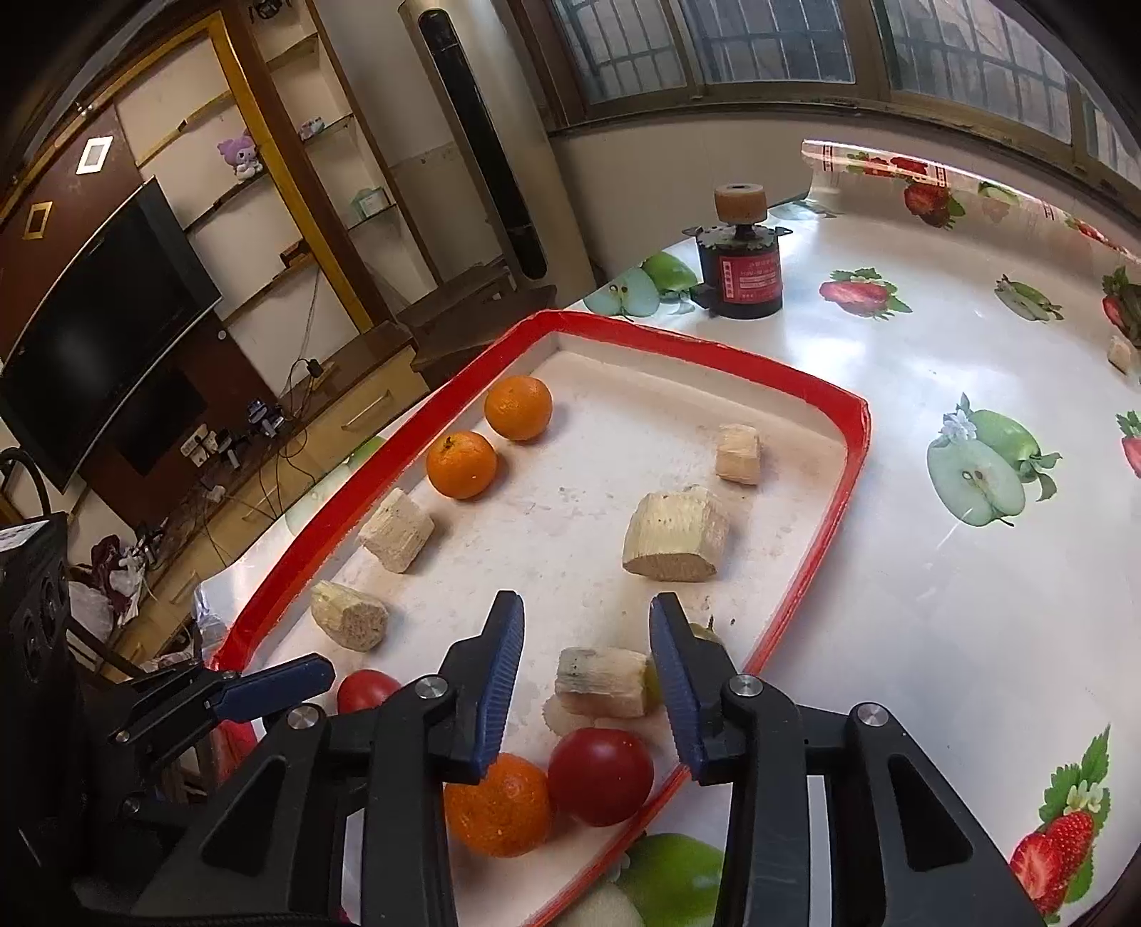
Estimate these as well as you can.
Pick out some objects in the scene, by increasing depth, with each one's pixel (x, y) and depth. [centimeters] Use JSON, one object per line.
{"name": "orange tangerine", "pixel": [510, 813], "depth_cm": 10.0}
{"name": "red tomato", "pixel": [601, 777], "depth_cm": 10.5}
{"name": "peeled sugarcane piece", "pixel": [612, 682], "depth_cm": 12.6}
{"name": "red tomato", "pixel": [364, 689], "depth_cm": 13.9}
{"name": "peeled sugarcane piece", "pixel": [670, 537], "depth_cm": 14.3}
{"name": "peeled sugarcane piece", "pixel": [356, 620], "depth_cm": 16.5}
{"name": "peeled sugarcane piece", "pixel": [738, 450], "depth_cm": 16.8}
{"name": "peeled sugarcane piece", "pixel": [396, 533], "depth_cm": 18.8}
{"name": "orange tangerine", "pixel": [461, 465], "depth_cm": 20.3}
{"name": "orange tangerine", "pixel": [518, 408], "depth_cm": 21.6}
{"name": "white tray with red rim", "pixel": [639, 411], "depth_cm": 22.6}
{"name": "black jar with red label", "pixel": [740, 264], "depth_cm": 24.3}

